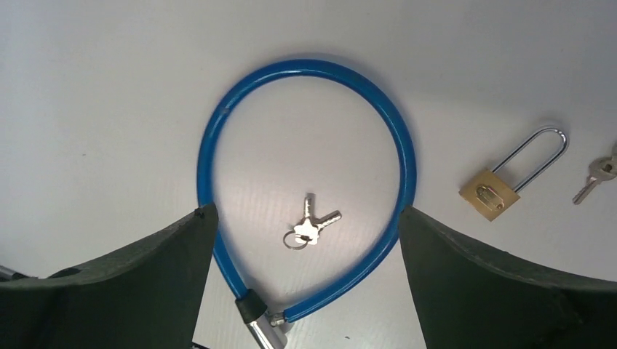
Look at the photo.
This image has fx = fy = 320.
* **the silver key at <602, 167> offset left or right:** right by 19.8 centimeters
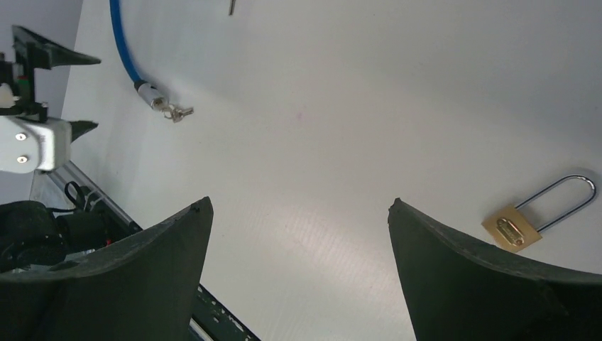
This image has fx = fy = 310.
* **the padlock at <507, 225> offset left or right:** right by 15.6 centimeters
